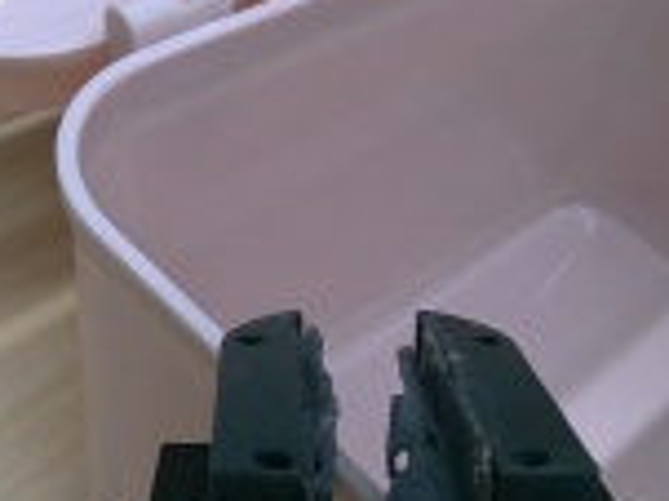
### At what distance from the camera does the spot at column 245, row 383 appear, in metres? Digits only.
0.089

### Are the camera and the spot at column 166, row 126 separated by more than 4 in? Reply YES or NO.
YES.

